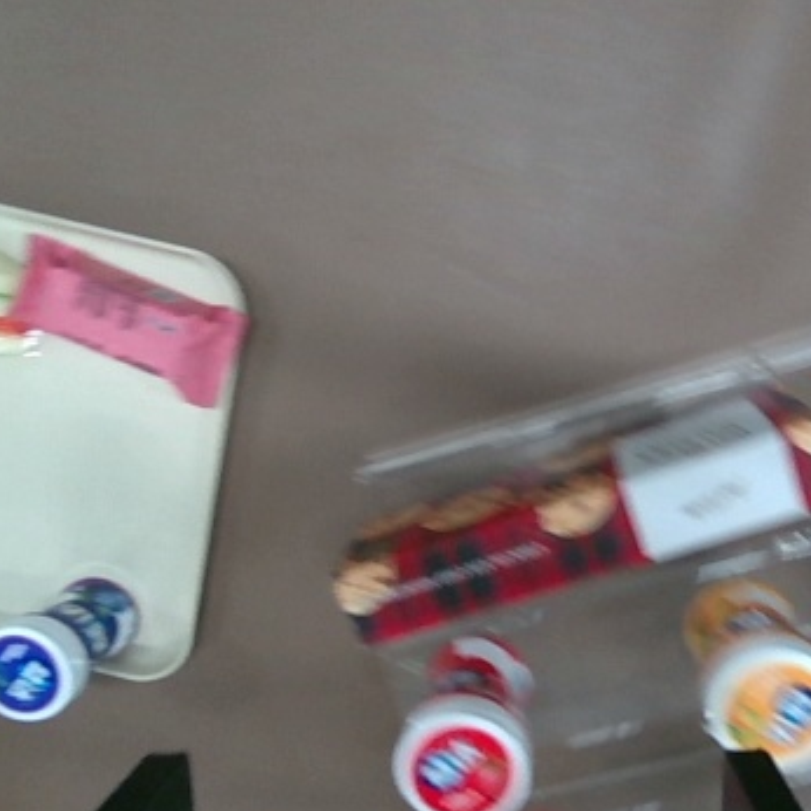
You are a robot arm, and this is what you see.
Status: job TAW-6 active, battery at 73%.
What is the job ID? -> TAW-6
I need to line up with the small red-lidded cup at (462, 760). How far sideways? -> 1.7 cm to the left
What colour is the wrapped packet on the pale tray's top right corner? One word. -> Pink
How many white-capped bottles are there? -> Three
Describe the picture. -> A blurry view of a brownish-grey surface with a pale tray holding a pink packet and a blue-labelled bottle, beside a clear container holding a red cookie package and bottles with red and orange lid labels.
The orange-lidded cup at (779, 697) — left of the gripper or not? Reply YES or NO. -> NO
